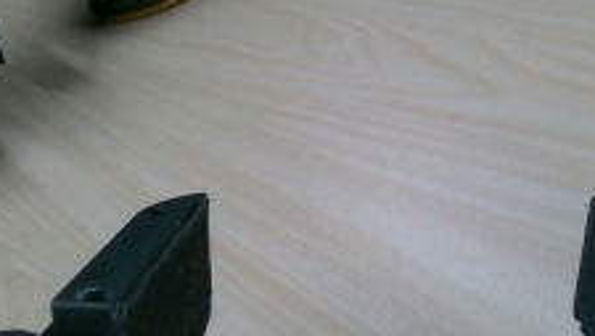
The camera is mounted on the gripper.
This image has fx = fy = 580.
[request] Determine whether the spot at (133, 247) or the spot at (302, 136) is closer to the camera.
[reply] spot at (133, 247)
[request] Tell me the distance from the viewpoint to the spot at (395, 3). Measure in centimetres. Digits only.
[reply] 28.0
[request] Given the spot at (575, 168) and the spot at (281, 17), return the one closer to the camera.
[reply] spot at (575, 168)
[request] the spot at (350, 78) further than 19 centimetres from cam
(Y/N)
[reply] Y
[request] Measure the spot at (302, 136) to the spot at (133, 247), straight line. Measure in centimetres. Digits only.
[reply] 16.5
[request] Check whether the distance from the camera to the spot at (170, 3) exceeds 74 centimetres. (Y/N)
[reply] N
